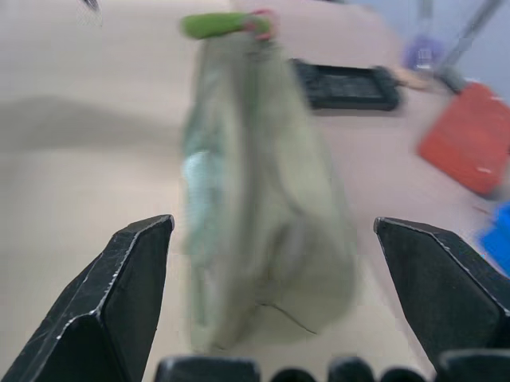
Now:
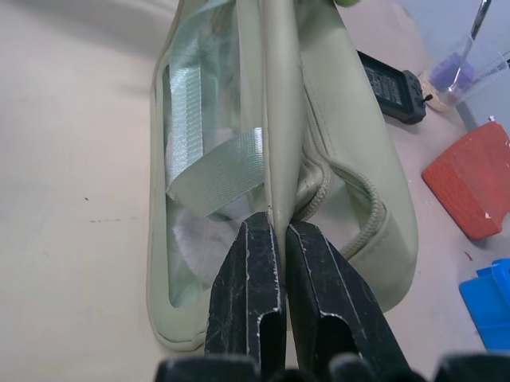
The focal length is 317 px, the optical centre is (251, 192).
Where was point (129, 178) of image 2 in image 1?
hidden
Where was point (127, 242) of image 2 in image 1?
[181, 277]
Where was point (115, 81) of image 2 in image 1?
[140, 161]
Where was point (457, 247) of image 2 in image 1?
[468, 206]
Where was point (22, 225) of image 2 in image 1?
hidden
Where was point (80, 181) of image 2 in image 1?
hidden
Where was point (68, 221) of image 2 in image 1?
hidden
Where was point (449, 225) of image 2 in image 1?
[455, 188]
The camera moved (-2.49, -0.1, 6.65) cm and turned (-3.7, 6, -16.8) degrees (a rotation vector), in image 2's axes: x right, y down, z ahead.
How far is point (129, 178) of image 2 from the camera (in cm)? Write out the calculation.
Same point in image 1: hidden, so can't triangulate
Depth by eye ~ 23.9 cm
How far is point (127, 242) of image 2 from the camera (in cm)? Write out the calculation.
Same point in image 1: (181, 277)
Lens distortion: small
With the camera's turn undone = (181, 277) rotated by (3.7, -6, 16.8) degrees = (128, 229)
Shift in y = 229 - 242 = -13 px
Pixels from centre = 229 - 192 = 37 px
Depth = (focal length * move down - pixels from centre * move ahead) / shift = (317 * (-0.1) - 37 * 6.65) / (-13) = (-31.7 - 246.05) / (-13) = -277.75 / (-13) = 21.4 cm
